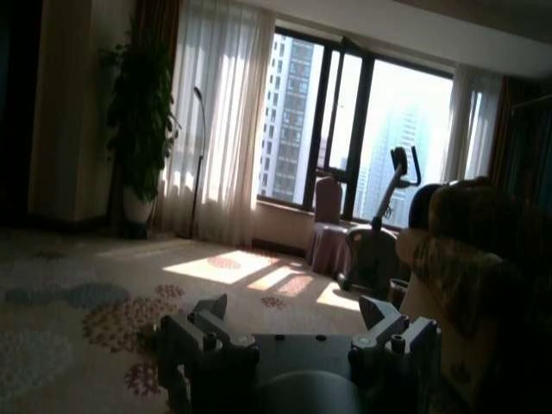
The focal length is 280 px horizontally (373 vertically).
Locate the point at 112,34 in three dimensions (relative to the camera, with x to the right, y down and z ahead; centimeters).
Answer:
(-182.6, -144.5, 305.3)

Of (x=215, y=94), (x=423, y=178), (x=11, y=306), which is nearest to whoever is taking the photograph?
(x=11, y=306)

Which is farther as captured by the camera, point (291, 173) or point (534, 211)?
point (291, 173)

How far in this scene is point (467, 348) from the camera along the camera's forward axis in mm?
1502

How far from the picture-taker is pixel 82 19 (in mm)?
2681

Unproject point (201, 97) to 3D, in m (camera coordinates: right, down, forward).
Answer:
(-0.960, -1.045, 3.458)

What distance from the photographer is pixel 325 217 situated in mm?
3859

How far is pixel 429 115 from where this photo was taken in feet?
13.376

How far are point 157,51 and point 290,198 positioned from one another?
7.162 ft

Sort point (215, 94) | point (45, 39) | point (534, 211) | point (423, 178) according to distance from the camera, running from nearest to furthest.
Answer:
point (534, 211)
point (45, 39)
point (215, 94)
point (423, 178)

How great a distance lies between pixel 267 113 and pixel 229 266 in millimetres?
1813

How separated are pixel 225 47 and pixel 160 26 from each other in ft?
2.682

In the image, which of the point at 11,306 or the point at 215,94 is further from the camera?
the point at 215,94

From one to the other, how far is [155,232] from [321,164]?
2.350 metres

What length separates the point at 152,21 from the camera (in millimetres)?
3517

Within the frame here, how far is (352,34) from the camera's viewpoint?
3771 millimetres

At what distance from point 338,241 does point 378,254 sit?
0.491m

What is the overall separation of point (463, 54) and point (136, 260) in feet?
13.660

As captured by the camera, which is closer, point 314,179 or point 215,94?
point 215,94

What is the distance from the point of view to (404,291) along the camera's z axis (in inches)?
94.23

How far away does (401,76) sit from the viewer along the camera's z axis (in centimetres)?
404.7

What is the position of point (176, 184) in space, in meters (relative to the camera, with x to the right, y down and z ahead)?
(-1.378, -0.267, 3.756)

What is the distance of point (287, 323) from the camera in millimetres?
2024
